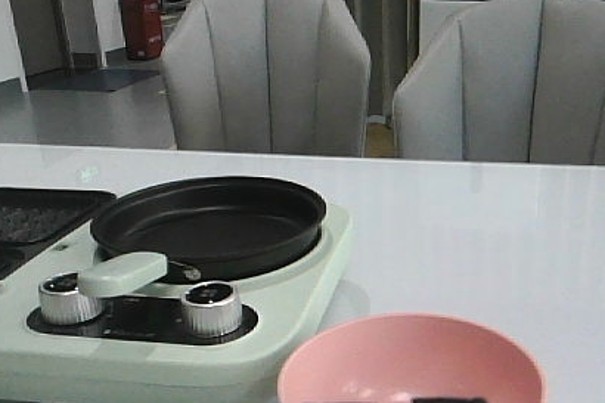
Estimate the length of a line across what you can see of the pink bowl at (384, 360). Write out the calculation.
Real span ≈ 13.1 cm
Opposite edges: (277, 388), (541, 373)
Span in the image = √((541 - 277)² + (388 - 373)²) = 264 px
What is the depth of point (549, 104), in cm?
131.0
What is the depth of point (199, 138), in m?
1.75
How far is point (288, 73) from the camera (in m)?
1.79
